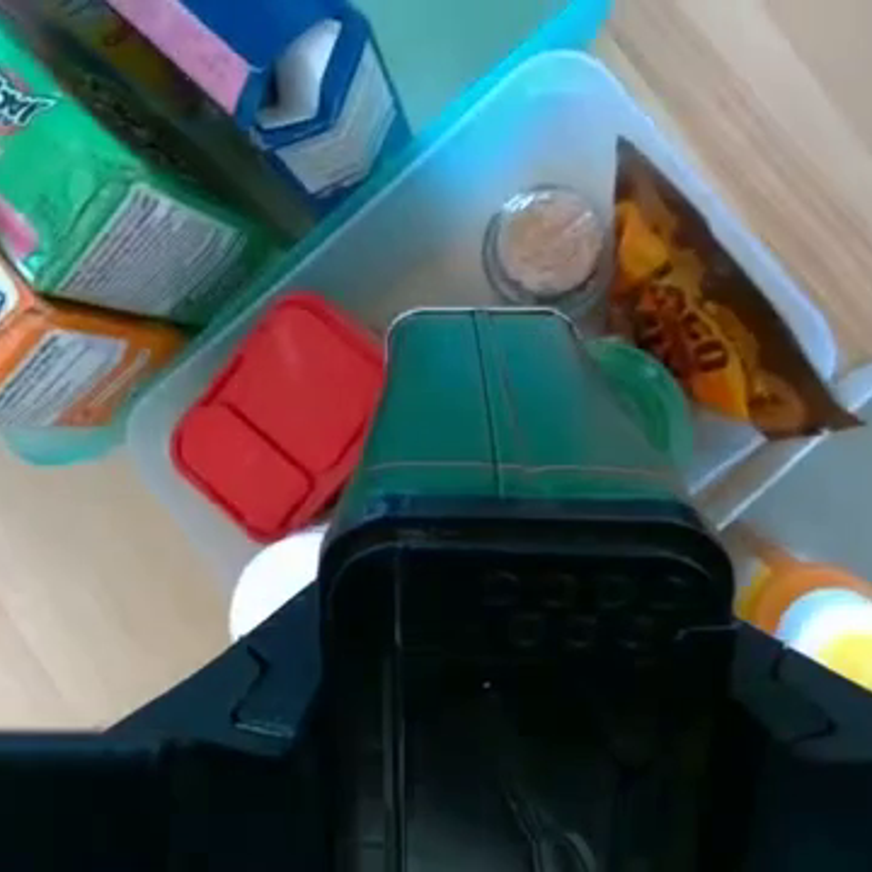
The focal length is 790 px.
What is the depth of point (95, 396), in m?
0.233
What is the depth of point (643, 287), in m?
0.223
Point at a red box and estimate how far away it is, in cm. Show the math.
Location: (270, 432)
Endpoints: (220, 505), (361, 327)
Apparent span = sqrt((361 - 220)^2 + (505 - 327)^2) = 227 px
Real span: about 6.5 cm
Depth = focal length * real span / apparent span = 790 * 6.5 / 227 = 22.6 cm
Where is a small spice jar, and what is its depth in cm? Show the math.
Location: (551, 233)
Endpoints: (488, 235), (611, 260)
Apparent span = sqrt((611 - 488)^2 + (260 - 235)^2) = 126 px
Real span: about 3.8 cm
Depth = focal length * real span / apparent span = 790 * 3.8 / 126 = 23.8 cm
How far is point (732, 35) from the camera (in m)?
0.281
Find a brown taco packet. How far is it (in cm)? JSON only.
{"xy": [689, 311], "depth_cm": 20.6}
